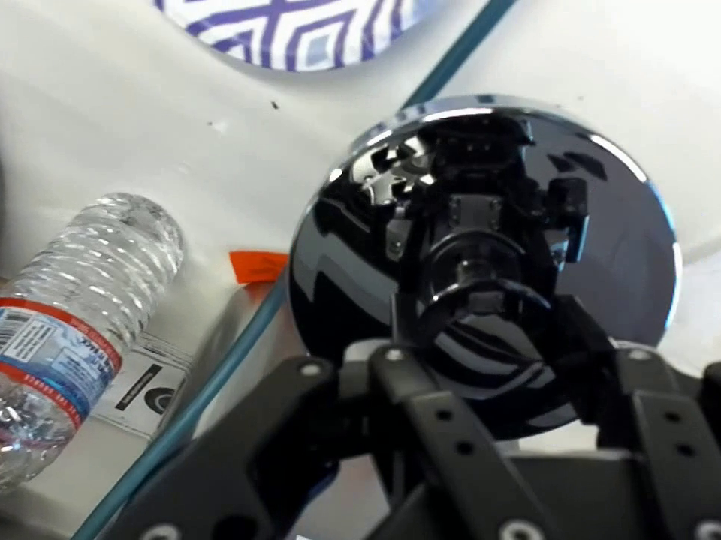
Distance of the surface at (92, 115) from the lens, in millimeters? 302 millimeters.
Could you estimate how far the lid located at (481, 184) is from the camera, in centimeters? 17.1 centimeters.
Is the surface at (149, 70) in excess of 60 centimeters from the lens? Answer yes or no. No.
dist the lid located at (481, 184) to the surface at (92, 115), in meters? 0.231 meters.
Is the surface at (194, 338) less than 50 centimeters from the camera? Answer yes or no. Yes.
